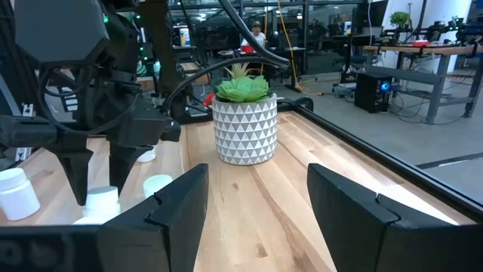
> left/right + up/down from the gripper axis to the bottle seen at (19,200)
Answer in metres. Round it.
In the gripper frame, pointing the fingers straight at the bottle seen at (19,200) calls for a shift of 0.34 m left and 0.16 m down.
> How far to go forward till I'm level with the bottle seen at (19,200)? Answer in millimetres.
207 mm in the pointing direction.
